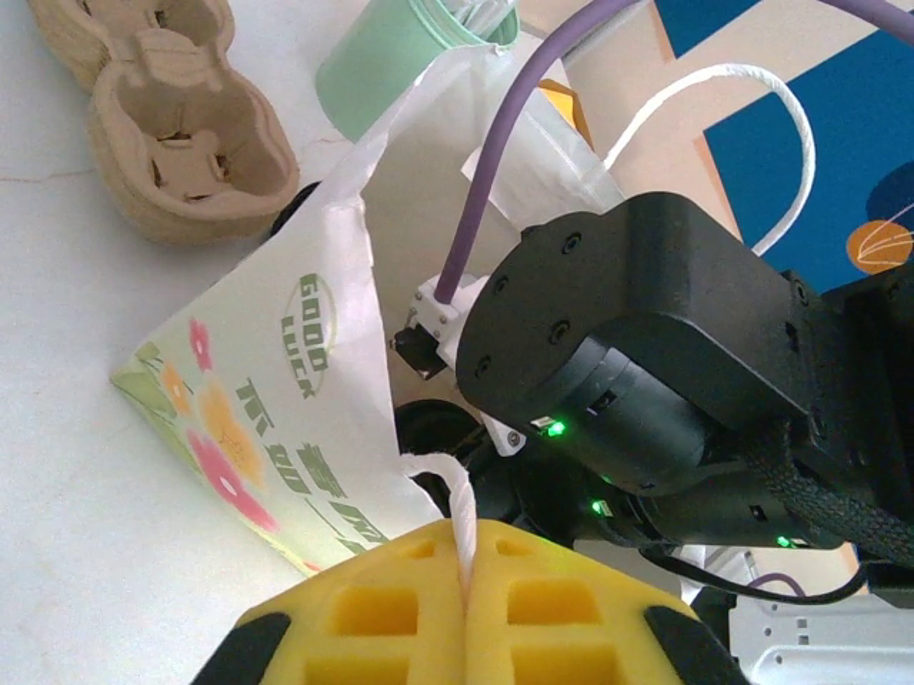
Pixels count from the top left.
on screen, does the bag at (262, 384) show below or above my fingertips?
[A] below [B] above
[B] above
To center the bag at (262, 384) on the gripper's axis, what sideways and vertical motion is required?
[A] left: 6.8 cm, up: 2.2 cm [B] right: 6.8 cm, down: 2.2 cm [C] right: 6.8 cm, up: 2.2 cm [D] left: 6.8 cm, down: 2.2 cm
[D] left: 6.8 cm, down: 2.2 cm
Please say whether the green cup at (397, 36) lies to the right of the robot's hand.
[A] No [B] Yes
[A] No
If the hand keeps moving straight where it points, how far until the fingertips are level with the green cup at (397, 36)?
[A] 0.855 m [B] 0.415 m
[B] 0.415 m
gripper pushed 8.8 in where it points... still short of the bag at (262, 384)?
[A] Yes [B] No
[B] No
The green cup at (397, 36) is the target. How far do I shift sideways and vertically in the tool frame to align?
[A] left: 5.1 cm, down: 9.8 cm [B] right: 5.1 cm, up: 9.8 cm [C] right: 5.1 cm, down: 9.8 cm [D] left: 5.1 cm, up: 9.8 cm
[D] left: 5.1 cm, up: 9.8 cm
